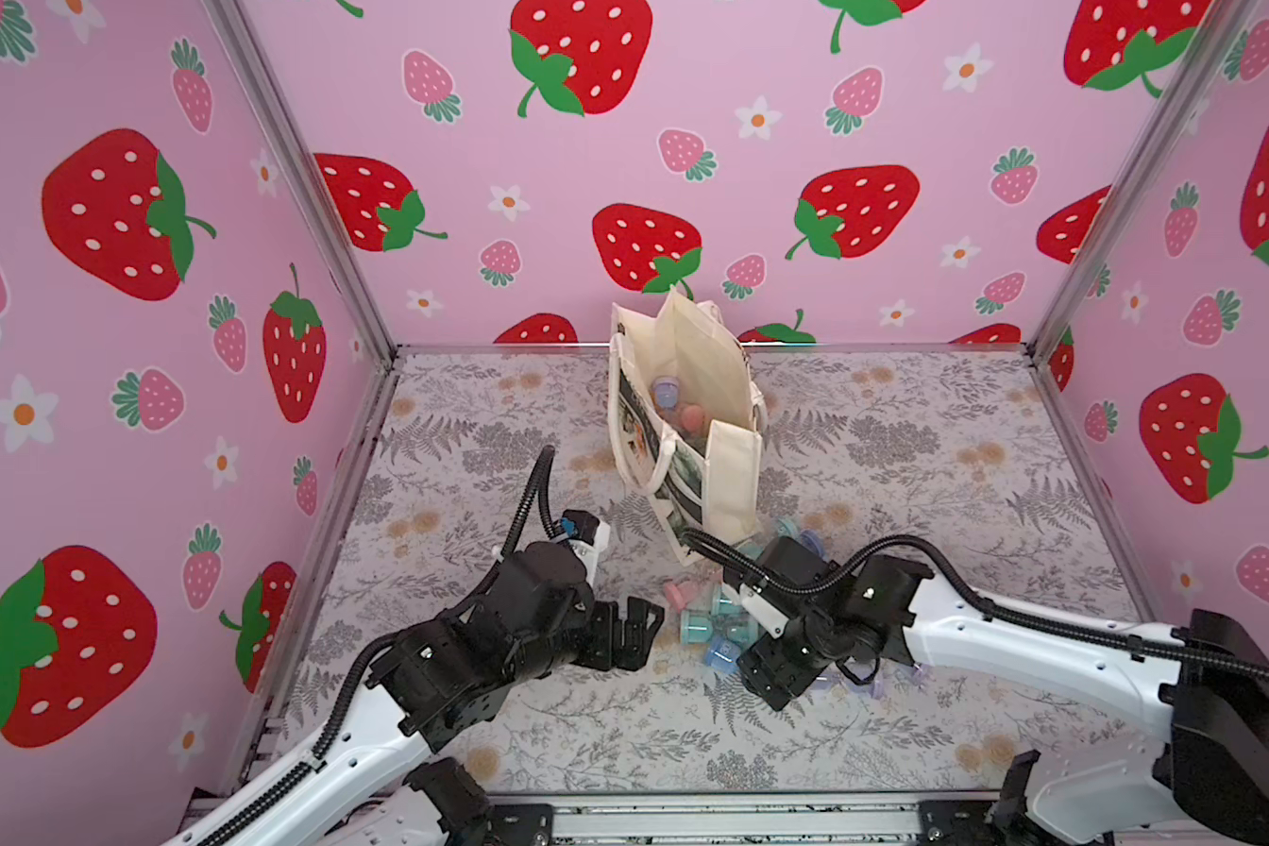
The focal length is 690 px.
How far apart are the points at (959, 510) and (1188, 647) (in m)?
0.586
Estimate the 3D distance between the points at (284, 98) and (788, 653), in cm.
94.4
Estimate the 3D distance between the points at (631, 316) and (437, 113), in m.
0.387
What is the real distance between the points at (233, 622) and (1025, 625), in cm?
88.7
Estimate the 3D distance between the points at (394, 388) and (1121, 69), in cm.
117.8
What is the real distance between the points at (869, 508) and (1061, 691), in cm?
54.5
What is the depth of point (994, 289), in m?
1.180
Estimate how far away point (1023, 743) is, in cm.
82.2
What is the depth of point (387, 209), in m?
1.058
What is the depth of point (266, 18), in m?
0.846
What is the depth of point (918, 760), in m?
0.812
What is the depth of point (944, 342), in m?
1.276
